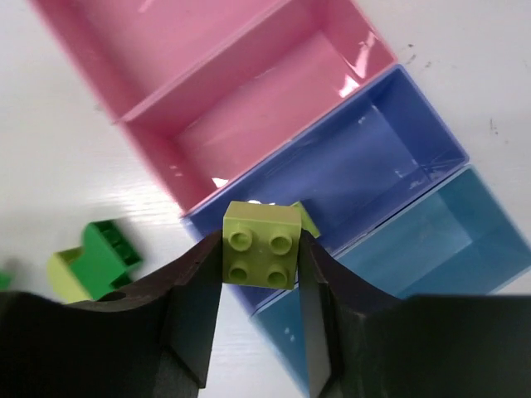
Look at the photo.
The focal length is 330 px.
> For someone facing the lens head-on, which arm, left or right, could reach the dark green lego seen at (105, 263) without crossing their body?
Right.
> Turn the picture upside down. Is the dark green lego seen at (105, 263) now to the left or right of the green brick seen at (260, 232)?
Right.
